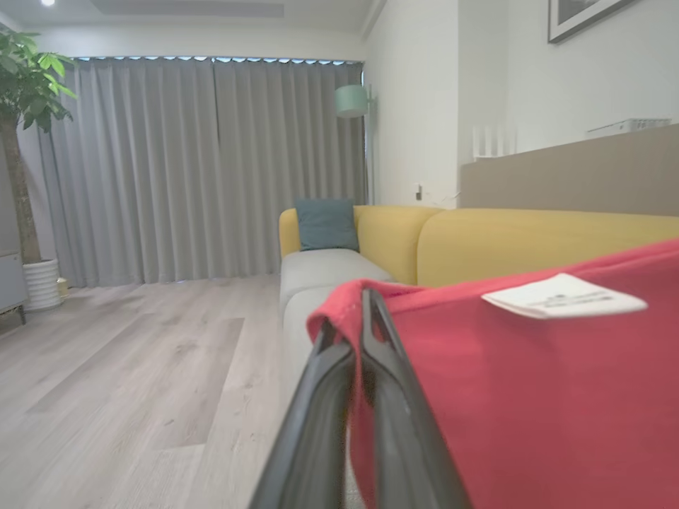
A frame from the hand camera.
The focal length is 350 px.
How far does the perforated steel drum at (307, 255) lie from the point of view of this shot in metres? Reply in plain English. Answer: I don't see any perforated steel drum in this image.
Which is the far one, the spot at pixel (402, 41) or the yellow sofa at (539, 241)? Reply in plain English. Answer: Depth comparison of the spot at pixel (402, 41) and the yellow sofa at (539, 241): the farther is the spot at pixel (402, 41).
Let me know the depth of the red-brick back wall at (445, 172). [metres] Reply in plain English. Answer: The camera can't see the red-brick back wall from here.
